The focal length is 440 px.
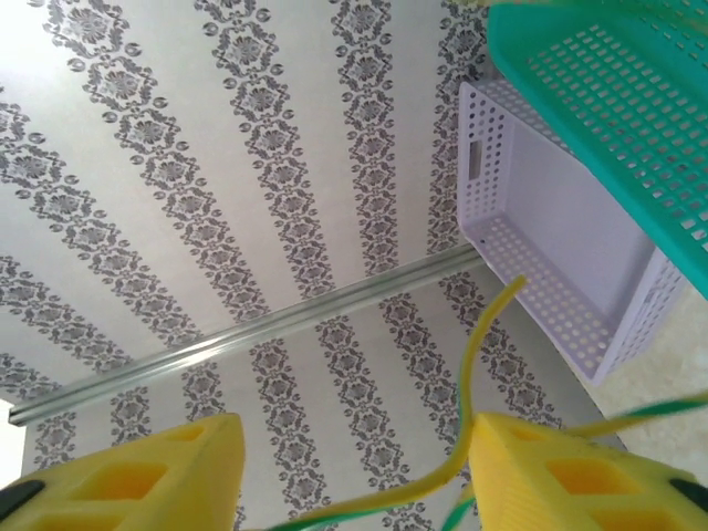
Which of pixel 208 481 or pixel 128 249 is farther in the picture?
pixel 128 249

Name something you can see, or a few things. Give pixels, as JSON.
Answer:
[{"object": "yellow cable", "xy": [478, 337]}]

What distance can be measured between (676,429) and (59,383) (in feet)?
3.20

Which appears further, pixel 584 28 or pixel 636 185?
pixel 584 28

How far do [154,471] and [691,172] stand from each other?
40.2 centimetres

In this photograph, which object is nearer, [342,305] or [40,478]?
[40,478]

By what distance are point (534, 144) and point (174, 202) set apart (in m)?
0.49

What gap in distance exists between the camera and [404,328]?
848 mm

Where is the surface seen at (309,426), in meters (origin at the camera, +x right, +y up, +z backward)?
(-0.079, -0.272, -0.757)

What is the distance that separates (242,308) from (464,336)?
1.381 feet

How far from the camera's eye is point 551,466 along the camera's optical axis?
0.229ft

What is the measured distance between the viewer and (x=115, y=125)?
18.96 inches

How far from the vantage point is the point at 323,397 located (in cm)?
78.4

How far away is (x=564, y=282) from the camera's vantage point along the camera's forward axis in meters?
0.62

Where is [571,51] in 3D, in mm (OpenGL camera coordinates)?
(204, 206, -405)

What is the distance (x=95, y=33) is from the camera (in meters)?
0.41

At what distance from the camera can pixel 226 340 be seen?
0.85 metres

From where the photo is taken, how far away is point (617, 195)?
341 millimetres
